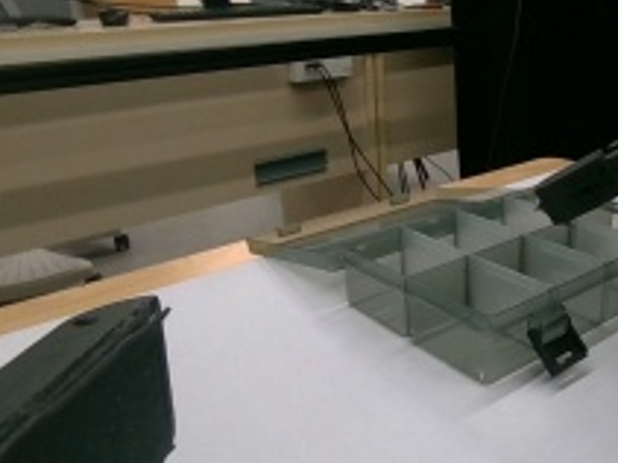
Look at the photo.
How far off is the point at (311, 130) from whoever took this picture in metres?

About 1.62 meters from the camera.

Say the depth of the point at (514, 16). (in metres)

It's roughly 1.34 meters from the lens.

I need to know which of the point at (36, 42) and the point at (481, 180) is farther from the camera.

the point at (36, 42)

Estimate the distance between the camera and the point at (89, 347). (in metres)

Depth: 0.08 meters.

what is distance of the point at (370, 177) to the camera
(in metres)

The point at (370, 177) sits about 1.72 meters away.

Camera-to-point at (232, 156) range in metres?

Depth: 1.55 meters.

